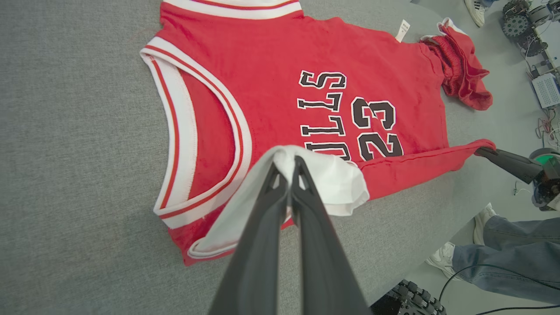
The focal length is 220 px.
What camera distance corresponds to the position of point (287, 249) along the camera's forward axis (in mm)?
204

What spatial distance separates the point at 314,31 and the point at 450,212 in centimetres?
36.1

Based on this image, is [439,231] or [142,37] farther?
[439,231]

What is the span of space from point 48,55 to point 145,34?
7.6cm

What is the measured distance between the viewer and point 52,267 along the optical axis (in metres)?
0.13

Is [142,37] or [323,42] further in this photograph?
[323,42]

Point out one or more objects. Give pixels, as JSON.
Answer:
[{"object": "floor", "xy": [506, 133]}]

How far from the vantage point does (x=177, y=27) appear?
0.20 m

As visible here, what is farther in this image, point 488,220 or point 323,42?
point 488,220

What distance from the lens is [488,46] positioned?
1.65 metres

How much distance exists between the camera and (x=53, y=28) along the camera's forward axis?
6.43 inches

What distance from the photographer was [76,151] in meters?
0.15

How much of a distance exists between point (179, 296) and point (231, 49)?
22.9cm

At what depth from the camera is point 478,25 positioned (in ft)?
5.43

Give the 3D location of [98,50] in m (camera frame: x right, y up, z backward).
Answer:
(-0.152, 0.084, -0.173)

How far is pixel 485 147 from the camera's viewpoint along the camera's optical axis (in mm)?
316

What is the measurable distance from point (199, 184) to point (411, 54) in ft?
1.29

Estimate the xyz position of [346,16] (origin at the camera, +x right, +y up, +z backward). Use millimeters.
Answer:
(106, 212, -330)
